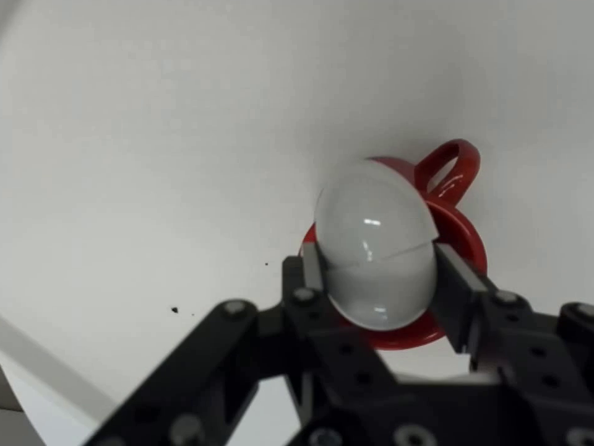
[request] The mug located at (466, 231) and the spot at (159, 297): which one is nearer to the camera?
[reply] mug located at (466, 231)
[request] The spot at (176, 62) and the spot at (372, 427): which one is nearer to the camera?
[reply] spot at (372, 427)
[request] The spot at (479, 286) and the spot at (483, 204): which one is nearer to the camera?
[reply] spot at (479, 286)
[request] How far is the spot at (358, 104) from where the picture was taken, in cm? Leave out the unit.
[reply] 27
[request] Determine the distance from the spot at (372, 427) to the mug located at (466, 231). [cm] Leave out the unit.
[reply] 13
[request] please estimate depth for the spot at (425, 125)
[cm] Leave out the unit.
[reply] 27
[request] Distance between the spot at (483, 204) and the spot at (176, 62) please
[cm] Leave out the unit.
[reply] 21
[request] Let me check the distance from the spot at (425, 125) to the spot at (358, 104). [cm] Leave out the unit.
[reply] 4
